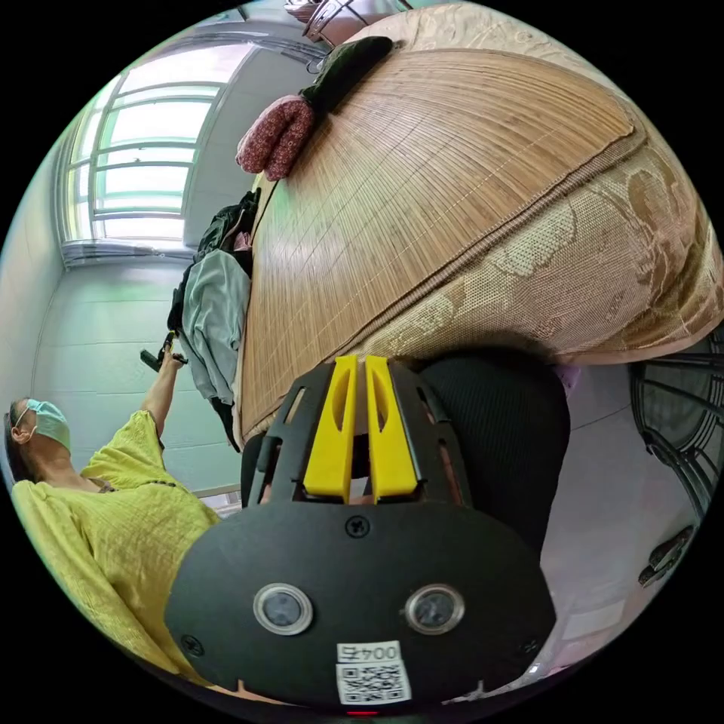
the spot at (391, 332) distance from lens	7.5 inches
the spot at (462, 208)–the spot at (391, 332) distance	4.9 inches
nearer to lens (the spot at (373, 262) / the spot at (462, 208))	the spot at (462, 208)
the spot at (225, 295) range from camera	30.1 inches
